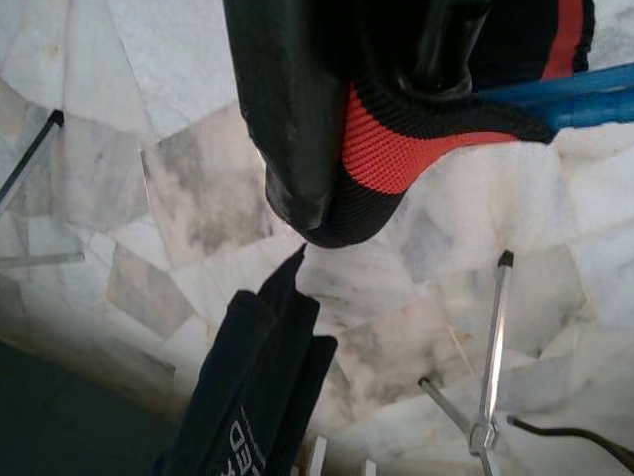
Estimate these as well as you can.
**Question:** Which is the closer of the two, pixel (222,130) or pixel (341,110)?
(1) pixel (341,110)
(2) pixel (222,130)
**Answer:** (1) pixel (341,110)

**Question:** Looking at this photo, what's the depth of pixel (67,59)?
(1) 323 millimeters
(2) 550 millimeters
(3) 937 millimeters
**Answer:** (3) 937 millimeters

**Question:** whats closer to the camera pixel (386,351) or the red-lined collar at (383,147)
(1) the red-lined collar at (383,147)
(2) pixel (386,351)
**Answer:** (1) the red-lined collar at (383,147)

**Question:** How far back from the lens is pixel (391,196)?
(1) 35 millimeters
(2) 50 millimeters
(3) 70 millimeters
(4) 25 millimeters
**Answer:** (3) 70 millimeters

**Question:** Who's closer to the camera, pixel (79,131) or pixel (132,23)?
(1) pixel (132,23)
(2) pixel (79,131)
**Answer:** (1) pixel (132,23)

**Question:** How far are pixel (132,23) and the red-lined collar at (383,147) from each other?
(1) 2976 millimeters
(2) 1707 millimeters
(3) 5188 millimeters
(4) 979 millimeters
**Answer:** (4) 979 millimeters

